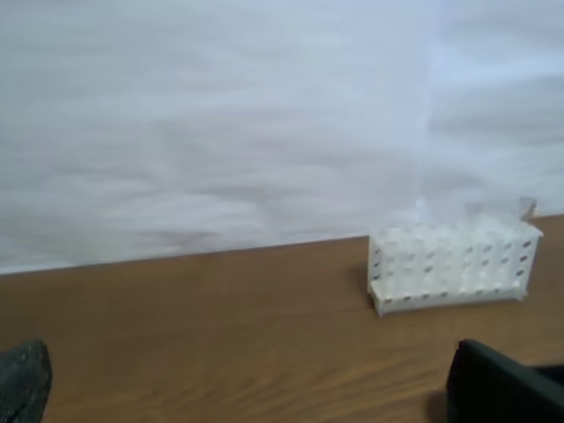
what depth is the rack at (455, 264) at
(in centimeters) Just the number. 48.5
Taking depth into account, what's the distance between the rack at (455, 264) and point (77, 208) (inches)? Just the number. 20.7
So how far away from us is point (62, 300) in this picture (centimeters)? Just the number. 55.8
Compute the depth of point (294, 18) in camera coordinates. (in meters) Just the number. 0.524
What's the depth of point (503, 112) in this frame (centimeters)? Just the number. 61.2
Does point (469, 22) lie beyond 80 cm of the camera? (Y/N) N
